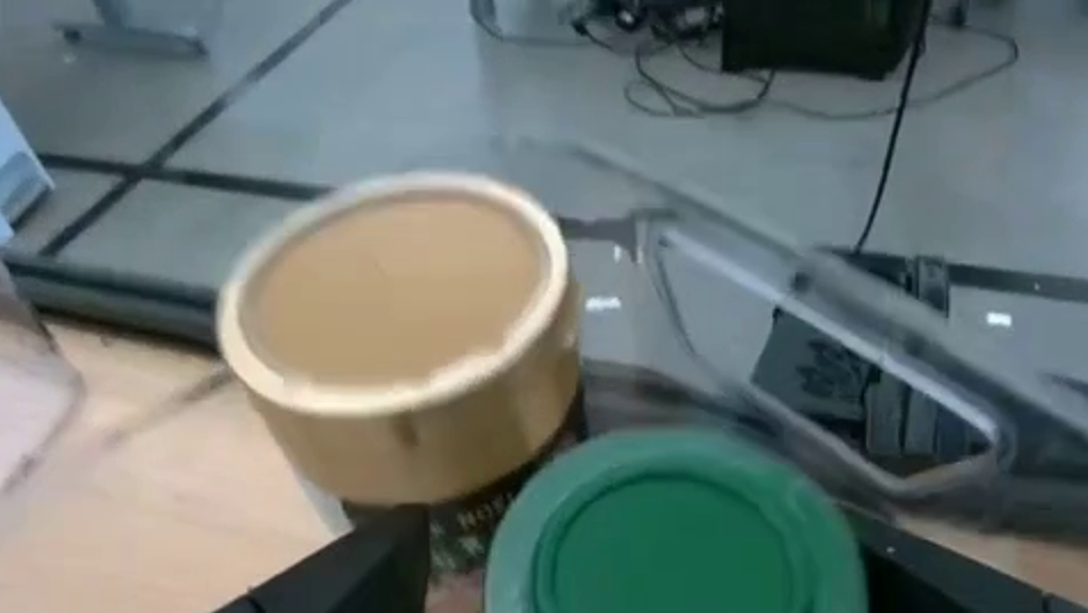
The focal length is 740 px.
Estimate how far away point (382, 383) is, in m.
0.104
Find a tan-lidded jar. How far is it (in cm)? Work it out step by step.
Pixel: (408, 309)
Endpoints: (318, 489), (572, 276)
Apparent size = sqrt((572 - 318)**2 + (489 - 276)**2) = 331 px
Actual size ~ 5.3 cm
Depth = focal length * actual size / apparent size = 740 * 5.3 / 331 = 11.8 cm
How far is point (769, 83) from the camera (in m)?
1.976
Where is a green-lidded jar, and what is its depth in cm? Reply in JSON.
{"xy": [673, 607], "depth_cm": 8.2}
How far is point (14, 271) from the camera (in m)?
0.297
